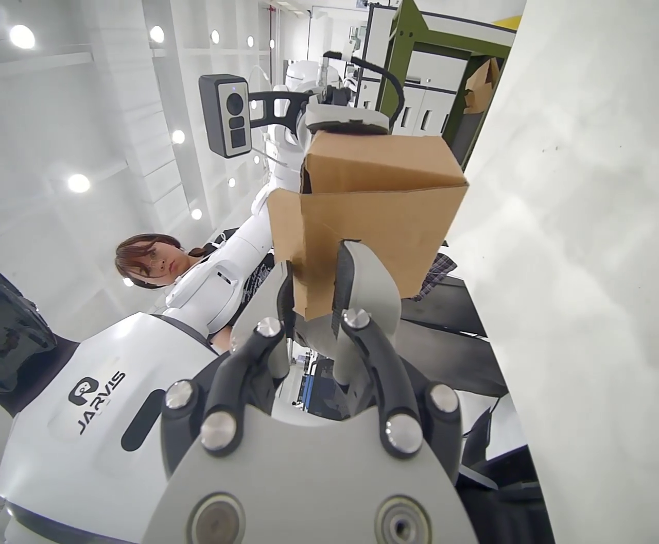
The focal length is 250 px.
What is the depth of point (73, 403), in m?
0.26
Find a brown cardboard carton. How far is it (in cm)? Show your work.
Pixel: (362, 174)
Endpoints: (273, 235), (465, 192)
Size in the image = √((465 - 273)² + (235 - 192)²) = 197 px
True size ≈ 11.5 cm
Depth = focal length · true size / size in the image = 250 · 11.5 / 197 = 14.6 cm
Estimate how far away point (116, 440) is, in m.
0.26
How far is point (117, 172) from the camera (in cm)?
336.0
